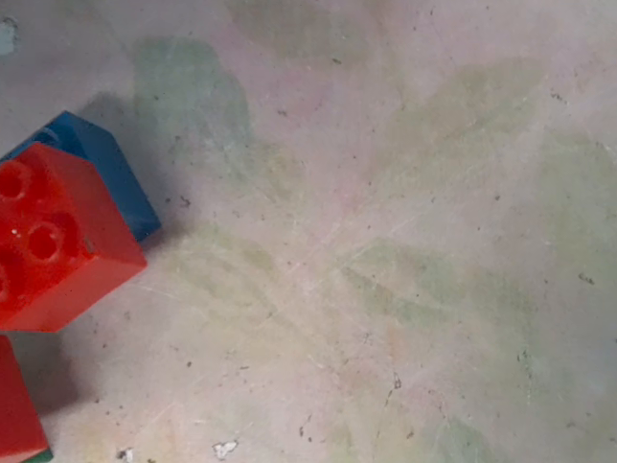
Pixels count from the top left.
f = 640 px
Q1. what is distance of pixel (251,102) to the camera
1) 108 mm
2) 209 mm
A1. 2

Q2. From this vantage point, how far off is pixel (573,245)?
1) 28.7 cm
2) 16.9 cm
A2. 2

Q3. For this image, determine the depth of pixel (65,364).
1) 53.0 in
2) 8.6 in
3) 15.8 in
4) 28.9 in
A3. 2

